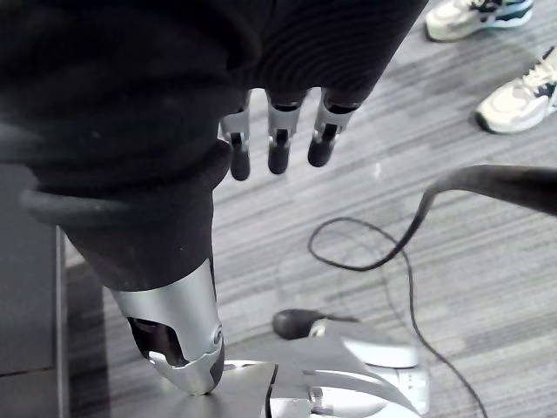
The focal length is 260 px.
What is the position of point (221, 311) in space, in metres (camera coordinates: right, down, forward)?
(-0.119, 0.219, 0.625)

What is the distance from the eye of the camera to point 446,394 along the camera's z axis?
468mm

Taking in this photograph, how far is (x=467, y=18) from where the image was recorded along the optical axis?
0.60 metres

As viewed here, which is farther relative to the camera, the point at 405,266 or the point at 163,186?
the point at 405,266

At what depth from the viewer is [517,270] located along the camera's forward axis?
0.50 metres

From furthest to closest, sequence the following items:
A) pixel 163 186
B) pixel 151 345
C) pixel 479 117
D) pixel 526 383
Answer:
pixel 479 117 > pixel 526 383 > pixel 151 345 > pixel 163 186

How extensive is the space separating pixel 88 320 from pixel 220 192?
1.625 feet

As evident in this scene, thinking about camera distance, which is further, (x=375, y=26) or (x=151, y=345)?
(x=151, y=345)

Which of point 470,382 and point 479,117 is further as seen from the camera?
point 479,117

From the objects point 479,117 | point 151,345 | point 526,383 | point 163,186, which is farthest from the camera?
point 479,117

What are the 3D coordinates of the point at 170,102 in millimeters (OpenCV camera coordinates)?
(-17, -19, 43)

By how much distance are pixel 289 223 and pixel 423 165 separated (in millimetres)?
327

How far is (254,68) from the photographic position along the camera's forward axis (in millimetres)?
63

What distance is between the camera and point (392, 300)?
1.752 ft

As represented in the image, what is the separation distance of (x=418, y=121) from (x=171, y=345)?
704 millimetres

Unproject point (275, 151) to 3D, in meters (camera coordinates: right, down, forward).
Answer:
(0.003, -0.047, 0.182)

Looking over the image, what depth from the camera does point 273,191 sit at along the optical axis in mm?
673

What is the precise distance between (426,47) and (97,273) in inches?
34.09

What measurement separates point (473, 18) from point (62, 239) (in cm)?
100.5

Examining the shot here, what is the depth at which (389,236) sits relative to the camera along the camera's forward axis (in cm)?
56.8

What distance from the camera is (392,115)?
0.64 m

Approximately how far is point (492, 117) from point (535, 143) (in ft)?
0.37

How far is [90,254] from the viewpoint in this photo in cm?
6.2
